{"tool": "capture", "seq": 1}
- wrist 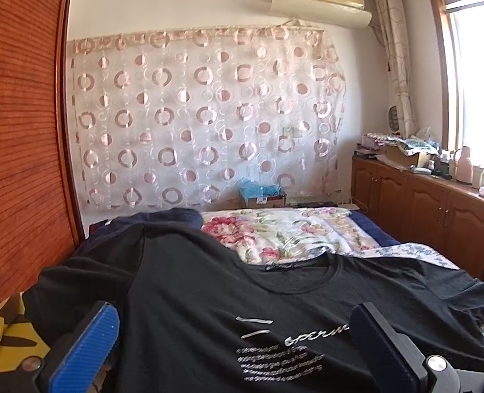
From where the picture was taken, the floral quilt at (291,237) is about one hundred twenty-five centimetres away.
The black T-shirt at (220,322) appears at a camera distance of thirty-one centimetres.
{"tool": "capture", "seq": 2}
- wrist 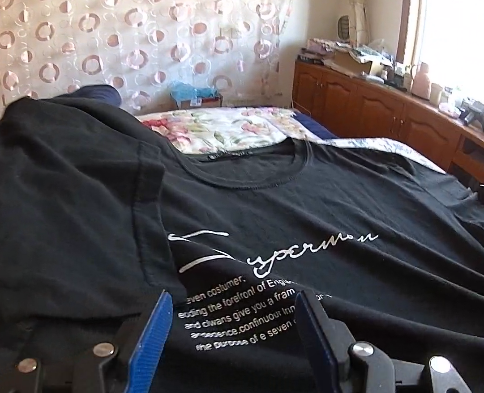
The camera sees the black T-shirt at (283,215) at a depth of twenty-seven centimetres.
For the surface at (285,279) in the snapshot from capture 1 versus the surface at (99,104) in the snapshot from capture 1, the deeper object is the surface at (99,104) in the snapshot from capture 1.
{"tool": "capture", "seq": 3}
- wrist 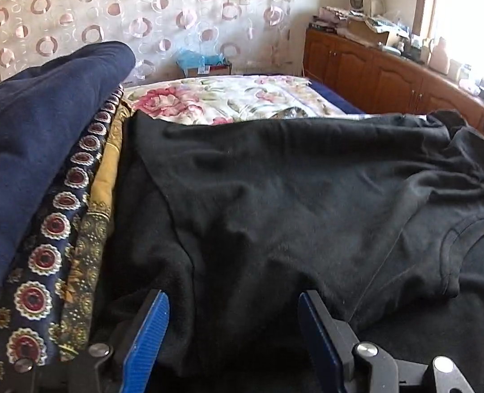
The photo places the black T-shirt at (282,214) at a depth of nineteen centimetres.
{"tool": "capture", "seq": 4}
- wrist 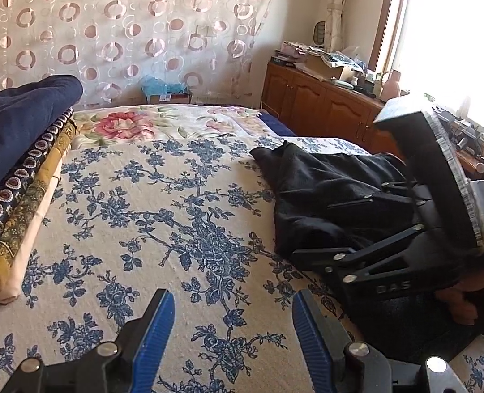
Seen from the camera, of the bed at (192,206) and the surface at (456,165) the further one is the bed at (192,206).
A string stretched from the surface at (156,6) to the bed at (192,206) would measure one hundred ninety-four centimetres.
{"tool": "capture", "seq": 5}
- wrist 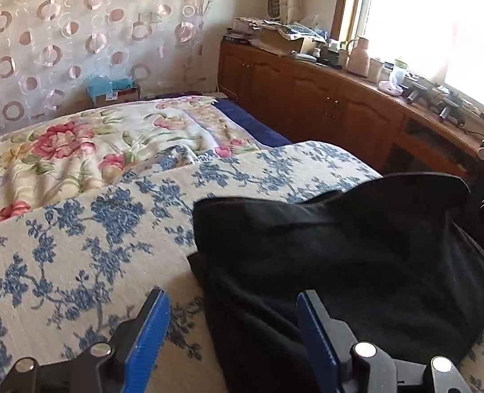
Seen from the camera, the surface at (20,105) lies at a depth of one hundred twenty-nine centimetres.
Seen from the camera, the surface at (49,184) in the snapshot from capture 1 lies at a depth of ninety-six centimetres.
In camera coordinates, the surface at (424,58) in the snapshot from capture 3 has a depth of one hundred thirty centimetres.
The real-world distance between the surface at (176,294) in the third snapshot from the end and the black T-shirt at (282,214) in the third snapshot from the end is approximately nine centimetres.
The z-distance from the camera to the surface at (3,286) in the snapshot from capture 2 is nine centimetres.
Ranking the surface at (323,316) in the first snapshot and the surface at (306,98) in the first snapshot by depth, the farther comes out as the surface at (306,98) in the first snapshot.
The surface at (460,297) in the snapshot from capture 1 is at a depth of thirty-three centimetres.
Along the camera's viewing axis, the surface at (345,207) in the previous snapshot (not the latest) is twenty-five centimetres out.
